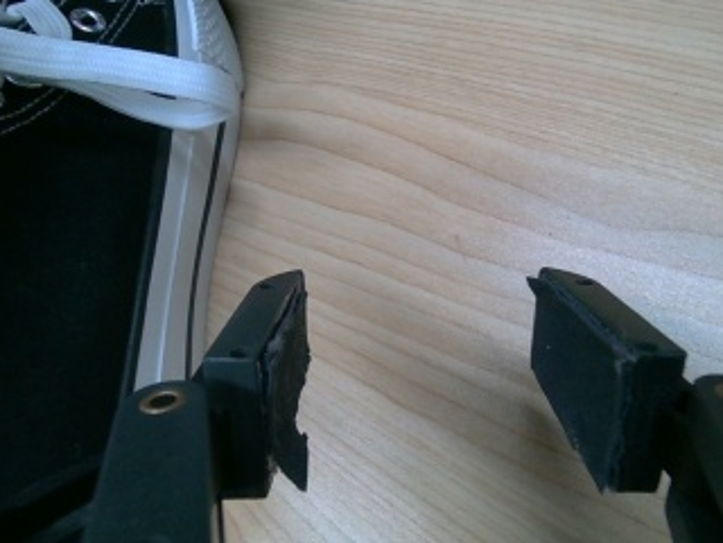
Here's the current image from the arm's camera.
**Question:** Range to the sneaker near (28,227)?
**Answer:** About 11.6 centimeters

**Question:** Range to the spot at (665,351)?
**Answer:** About 6.5 centimeters

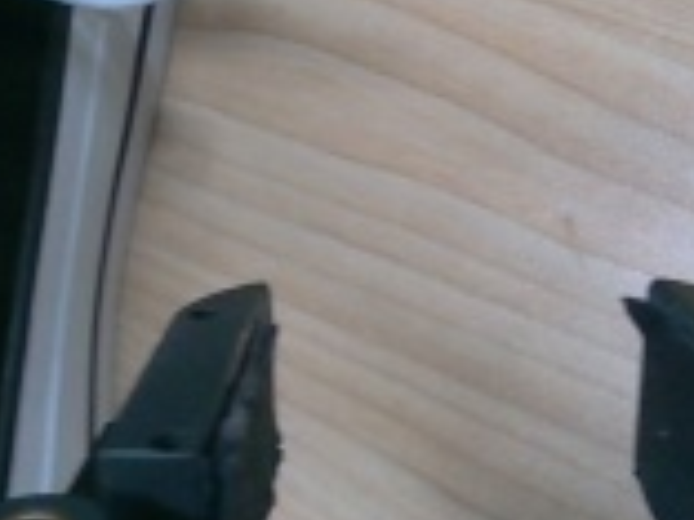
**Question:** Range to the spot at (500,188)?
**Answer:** About 16.5 centimeters

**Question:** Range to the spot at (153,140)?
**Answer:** About 19.0 centimeters

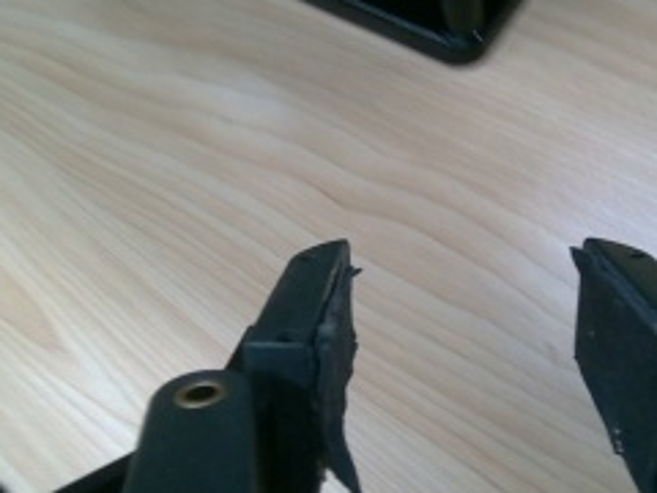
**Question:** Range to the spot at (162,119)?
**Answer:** About 27.6 centimeters

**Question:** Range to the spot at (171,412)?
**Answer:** About 6.9 centimeters

